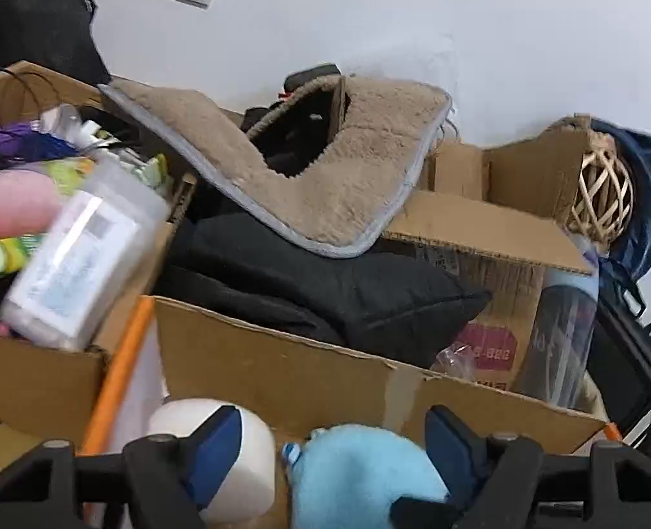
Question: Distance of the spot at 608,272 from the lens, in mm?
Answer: About 688 millimetres

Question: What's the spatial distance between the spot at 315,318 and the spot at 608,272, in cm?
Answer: About 61.8 centimetres

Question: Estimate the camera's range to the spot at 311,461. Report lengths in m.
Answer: About 0.219 metres

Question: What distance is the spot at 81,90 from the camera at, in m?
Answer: About 0.388 metres

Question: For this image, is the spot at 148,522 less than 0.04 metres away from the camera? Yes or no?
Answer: No

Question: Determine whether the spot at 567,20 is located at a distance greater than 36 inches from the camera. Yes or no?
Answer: No

